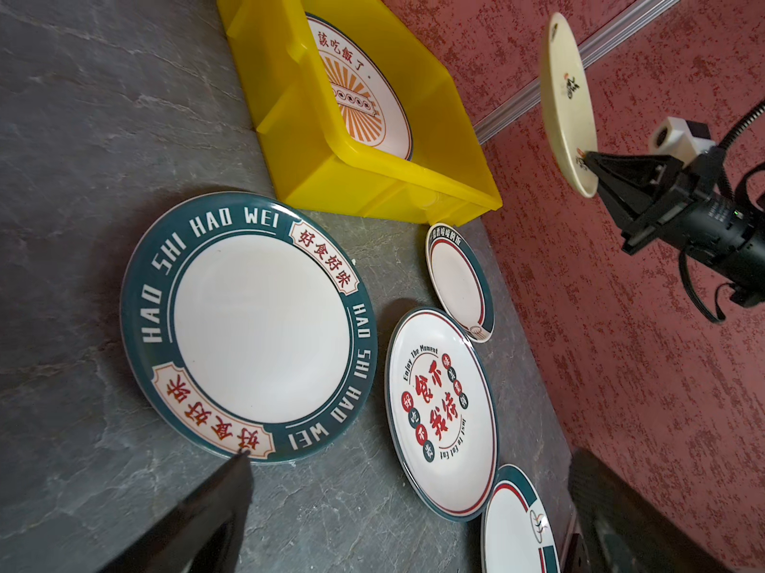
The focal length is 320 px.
Q1. Want the HAO SHI HAO WEI plate at [250, 323] closer to the image centre? Push it from which side, left or right?
A1. left

Q2. Should the camera swing left or right to bring the HAO SHI HAO WEI plate at [250, 323] toward the centre of the view?
A2. left

